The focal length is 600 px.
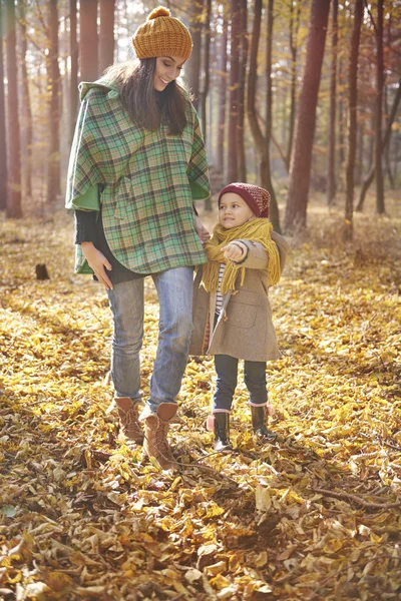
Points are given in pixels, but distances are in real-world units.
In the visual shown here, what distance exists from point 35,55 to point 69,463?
976 inches

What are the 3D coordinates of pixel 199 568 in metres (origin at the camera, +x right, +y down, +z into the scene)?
(0.00, 1.13, 2.53)

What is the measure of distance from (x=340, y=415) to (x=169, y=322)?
5.02 ft

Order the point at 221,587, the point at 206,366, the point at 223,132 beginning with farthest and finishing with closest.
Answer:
the point at 223,132 > the point at 206,366 > the point at 221,587

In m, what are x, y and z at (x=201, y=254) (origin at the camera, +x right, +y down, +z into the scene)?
(0.00, -0.26, 3.38)

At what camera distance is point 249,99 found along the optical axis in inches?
409

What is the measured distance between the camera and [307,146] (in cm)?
1159

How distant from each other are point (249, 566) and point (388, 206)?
59.0 ft

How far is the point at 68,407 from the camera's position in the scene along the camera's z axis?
163 inches

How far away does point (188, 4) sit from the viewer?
1160 cm

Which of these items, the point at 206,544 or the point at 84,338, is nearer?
the point at 206,544

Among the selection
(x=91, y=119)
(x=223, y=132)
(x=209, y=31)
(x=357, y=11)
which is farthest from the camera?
(x=223, y=132)

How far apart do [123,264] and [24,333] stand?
278cm

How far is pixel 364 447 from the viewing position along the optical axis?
3629mm

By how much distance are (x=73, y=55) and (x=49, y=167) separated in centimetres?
727

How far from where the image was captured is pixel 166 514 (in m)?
2.92

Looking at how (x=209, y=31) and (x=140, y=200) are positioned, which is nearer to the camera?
(x=140, y=200)

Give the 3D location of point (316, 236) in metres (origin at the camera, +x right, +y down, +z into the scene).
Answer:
(2.19, -1.20, 11.34)

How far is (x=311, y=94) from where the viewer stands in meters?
11.1

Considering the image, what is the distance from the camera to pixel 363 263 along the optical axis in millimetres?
8938

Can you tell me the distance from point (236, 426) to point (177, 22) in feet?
8.09

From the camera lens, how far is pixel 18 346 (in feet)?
17.6

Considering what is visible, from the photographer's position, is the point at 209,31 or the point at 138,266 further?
the point at 209,31
